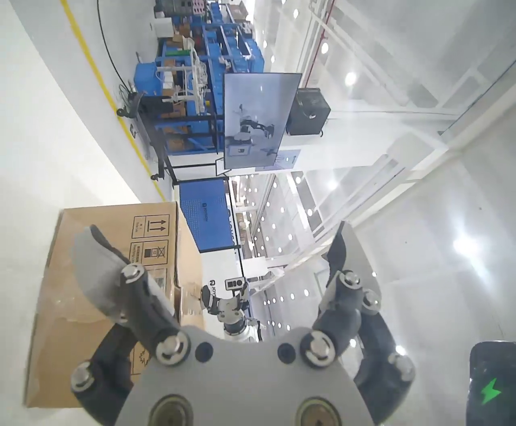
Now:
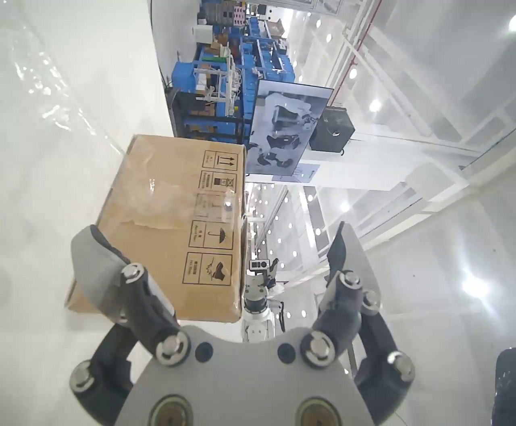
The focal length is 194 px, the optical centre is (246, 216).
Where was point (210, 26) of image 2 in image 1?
[169, 19]
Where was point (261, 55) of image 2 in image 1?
[227, 42]
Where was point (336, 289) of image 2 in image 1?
on the gripper
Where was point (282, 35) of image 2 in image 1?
[246, 18]
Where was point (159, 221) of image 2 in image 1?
[92, 312]
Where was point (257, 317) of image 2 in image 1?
[238, 337]
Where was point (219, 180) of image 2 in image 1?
[149, 253]
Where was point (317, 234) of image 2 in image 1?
[309, 215]
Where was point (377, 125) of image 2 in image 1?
[354, 100]
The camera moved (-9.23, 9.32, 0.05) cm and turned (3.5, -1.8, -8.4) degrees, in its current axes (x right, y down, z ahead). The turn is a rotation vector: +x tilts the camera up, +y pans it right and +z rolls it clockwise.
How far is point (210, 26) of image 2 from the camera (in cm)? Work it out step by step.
Match in image 1: (169, 19)
Lens distortion: too large to triangulate
Depth by eye ~ 359.2 cm
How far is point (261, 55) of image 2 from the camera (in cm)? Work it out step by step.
Match in image 1: (227, 42)
Lens distortion: too large to triangulate
Depth by eye ~ 398.8 cm
